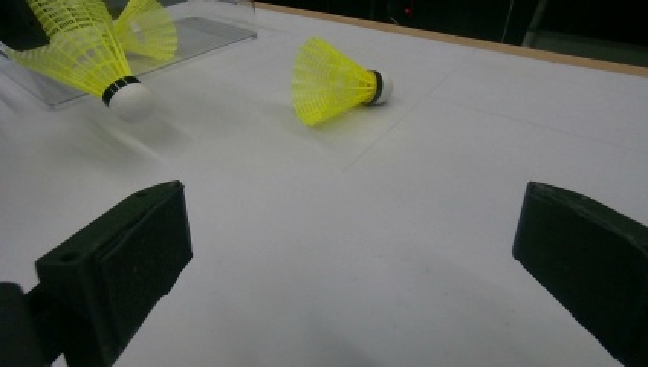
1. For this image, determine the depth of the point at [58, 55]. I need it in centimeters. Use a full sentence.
In this image, the depth of the point at [58, 55] is roughly 19.9cm.
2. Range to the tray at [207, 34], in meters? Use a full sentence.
The distance from the camera to the tray at [207, 34] is 0.377m.
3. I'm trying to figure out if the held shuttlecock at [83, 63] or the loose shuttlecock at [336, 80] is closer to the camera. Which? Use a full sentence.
In this photo, of the held shuttlecock at [83, 63] and the loose shuttlecock at [336, 80], the one closer to the camera is the held shuttlecock.
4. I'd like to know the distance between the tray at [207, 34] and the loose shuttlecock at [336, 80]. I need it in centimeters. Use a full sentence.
In the real scene, the tray at [207, 34] and the loose shuttlecock at [336, 80] are separated by 20.9cm, point to point.
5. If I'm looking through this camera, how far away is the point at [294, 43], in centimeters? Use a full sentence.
Measured from the camera, the point at [294, 43] is 40.9cm away.
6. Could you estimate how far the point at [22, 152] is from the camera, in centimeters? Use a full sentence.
The point at [22, 152] appears at a camera distance of 24.1cm.
